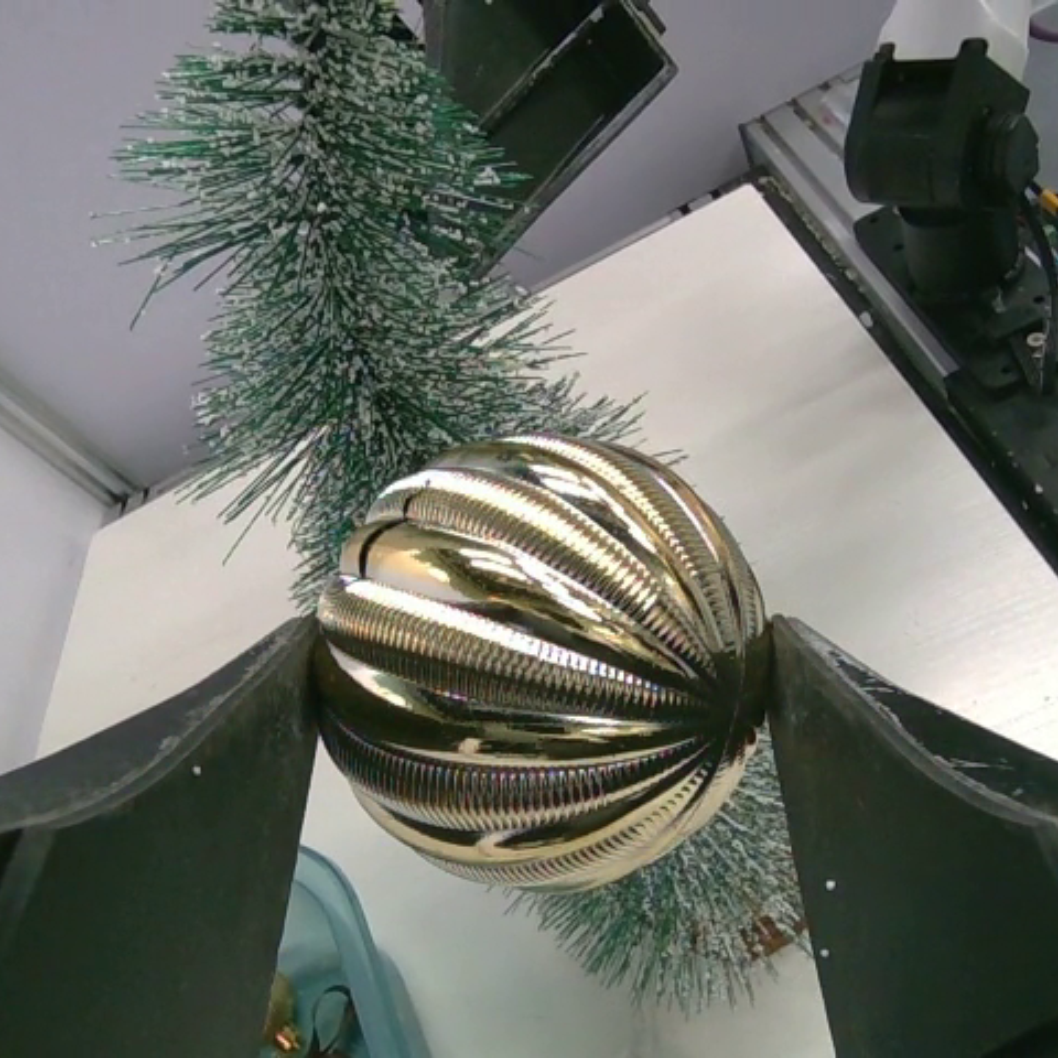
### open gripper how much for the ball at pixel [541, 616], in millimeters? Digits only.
67

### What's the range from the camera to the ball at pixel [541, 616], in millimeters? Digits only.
124

